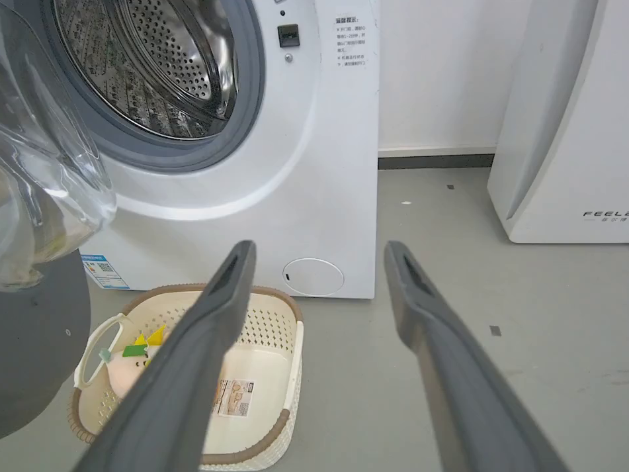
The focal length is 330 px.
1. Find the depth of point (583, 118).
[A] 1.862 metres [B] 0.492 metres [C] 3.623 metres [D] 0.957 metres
B
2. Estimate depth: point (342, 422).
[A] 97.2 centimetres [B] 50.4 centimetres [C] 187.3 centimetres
B
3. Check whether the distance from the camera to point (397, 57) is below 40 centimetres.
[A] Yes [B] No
B
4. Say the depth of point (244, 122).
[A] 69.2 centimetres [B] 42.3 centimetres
B
